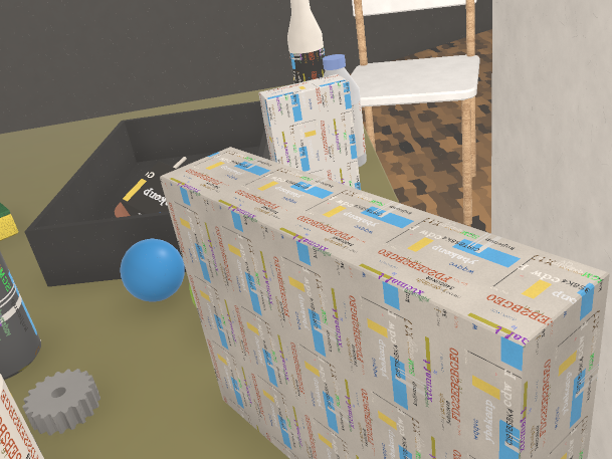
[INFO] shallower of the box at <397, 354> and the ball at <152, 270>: box
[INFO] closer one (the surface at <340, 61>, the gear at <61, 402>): gear at <61, 402>
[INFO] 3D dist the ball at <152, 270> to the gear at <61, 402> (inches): 6
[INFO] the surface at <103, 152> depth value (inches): 36
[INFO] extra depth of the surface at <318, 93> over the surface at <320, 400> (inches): 13
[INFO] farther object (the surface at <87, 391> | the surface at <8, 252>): surface at <8, 252>
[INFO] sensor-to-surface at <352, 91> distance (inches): 34
